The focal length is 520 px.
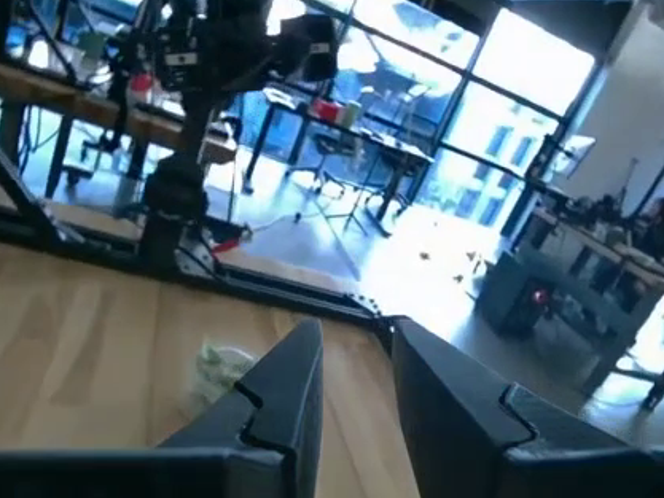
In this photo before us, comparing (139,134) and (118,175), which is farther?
(118,175)

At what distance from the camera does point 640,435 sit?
295.4 centimetres

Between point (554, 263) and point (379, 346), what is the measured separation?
339.4cm

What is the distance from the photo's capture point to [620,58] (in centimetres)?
461.7

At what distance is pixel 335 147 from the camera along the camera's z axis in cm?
461.2

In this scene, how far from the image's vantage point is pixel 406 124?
485.3 centimetres

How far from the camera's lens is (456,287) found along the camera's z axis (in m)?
4.210

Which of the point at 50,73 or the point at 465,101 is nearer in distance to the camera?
the point at 50,73

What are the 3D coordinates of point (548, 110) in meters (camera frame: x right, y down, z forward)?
(2.073, -1.325, 5.019)

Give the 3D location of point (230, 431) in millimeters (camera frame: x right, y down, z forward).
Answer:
(-12, 22, 61)

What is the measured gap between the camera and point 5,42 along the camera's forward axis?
1.671 metres

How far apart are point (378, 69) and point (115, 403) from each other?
14.969 ft

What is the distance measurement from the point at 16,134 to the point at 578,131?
14.879 feet

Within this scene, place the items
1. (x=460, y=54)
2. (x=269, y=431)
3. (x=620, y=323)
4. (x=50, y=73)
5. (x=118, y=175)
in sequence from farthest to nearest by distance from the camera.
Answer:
(x=460, y=54) → (x=620, y=323) → (x=118, y=175) → (x=50, y=73) → (x=269, y=431)

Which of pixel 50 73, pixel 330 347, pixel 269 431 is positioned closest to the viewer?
pixel 269 431

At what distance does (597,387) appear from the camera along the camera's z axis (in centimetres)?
333.4

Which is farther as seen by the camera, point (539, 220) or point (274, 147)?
point (274, 147)

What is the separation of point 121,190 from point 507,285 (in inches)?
103.48

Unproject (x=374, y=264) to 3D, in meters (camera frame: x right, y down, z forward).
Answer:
(0.320, 0.120, 3.898)

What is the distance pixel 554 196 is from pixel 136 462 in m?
4.472

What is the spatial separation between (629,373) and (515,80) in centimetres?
281.5

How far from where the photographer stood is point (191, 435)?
60mm

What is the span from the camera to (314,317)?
824mm
